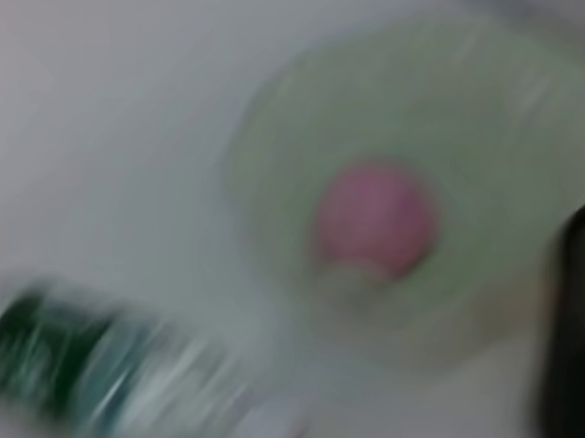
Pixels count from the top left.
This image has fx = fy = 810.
1. Need depth of point column 101, row 283 from the camera. Measure in m. Number only.
0.507
2. How far does the camera sit from point column 127, row 42 in m? Number only.
0.706
3. Along the viewing direction, how far away is point column 414, row 24 in m? Number only.
0.665
